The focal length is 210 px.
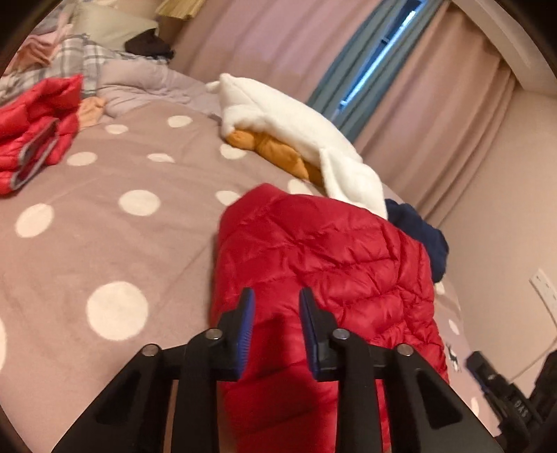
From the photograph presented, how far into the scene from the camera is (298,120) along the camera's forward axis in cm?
50.0

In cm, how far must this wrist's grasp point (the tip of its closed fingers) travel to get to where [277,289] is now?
1.7

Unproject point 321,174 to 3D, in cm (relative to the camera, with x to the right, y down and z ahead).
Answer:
(11.6, -17.5, 55.2)

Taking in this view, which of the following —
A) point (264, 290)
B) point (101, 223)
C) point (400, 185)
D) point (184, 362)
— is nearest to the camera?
point (184, 362)

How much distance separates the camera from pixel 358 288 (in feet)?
0.511

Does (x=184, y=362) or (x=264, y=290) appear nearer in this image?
(x=184, y=362)

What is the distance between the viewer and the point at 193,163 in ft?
1.403

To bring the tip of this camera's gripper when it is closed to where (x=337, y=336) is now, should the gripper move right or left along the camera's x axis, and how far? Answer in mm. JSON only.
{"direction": "right", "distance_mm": 24}

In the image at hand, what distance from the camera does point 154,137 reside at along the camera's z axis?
0.419 meters

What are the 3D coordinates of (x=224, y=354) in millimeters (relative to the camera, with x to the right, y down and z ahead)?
(-20, 44, 71)

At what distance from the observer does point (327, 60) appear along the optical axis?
0.878m

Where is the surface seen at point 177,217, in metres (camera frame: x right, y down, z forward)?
(-0.144, -0.031, 0.283)

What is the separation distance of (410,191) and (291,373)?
1.435 meters

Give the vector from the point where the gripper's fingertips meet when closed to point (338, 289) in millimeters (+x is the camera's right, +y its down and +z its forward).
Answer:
(45, 2, 21)

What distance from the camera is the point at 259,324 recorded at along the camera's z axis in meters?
0.130

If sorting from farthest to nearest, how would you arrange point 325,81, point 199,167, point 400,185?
point 400,185 > point 325,81 > point 199,167

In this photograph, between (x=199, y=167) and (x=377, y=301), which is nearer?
(x=377, y=301)

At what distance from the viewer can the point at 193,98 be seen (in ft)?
2.471

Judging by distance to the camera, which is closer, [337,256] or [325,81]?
[337,256]

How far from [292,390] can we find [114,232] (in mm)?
244

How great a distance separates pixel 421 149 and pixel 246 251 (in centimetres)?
138.7

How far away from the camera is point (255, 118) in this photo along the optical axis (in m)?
0.480

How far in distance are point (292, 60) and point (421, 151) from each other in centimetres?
95.5

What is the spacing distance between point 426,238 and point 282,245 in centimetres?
59.8

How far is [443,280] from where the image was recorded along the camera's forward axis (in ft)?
1.922

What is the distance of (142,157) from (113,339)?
36.2 cm

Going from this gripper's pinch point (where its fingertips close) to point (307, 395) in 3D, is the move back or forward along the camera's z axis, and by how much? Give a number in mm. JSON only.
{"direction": "back", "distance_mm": 36}
